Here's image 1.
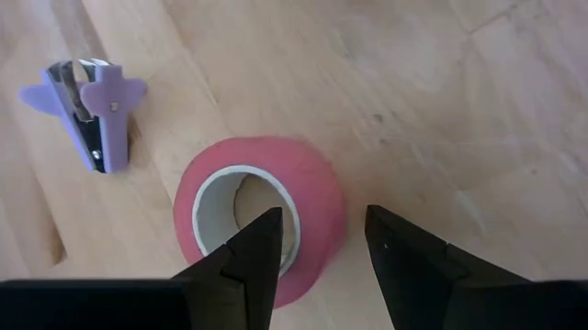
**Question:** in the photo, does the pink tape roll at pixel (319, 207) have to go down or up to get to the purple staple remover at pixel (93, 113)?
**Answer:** Up.

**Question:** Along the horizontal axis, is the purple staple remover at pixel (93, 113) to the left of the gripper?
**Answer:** Yes.

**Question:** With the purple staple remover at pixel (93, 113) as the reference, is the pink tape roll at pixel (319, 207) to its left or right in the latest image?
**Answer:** Right.

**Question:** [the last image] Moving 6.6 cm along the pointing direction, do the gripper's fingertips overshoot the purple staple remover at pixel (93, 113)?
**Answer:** Yes.

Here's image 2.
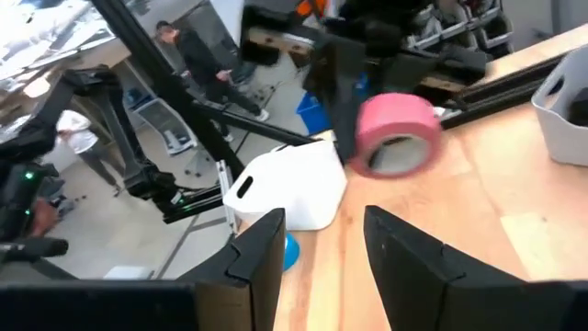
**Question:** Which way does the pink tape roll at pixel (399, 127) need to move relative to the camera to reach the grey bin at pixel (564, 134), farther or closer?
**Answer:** Farther.

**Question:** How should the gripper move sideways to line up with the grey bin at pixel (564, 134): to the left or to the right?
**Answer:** Right.

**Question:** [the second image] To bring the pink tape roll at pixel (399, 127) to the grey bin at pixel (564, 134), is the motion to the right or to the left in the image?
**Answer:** Right.

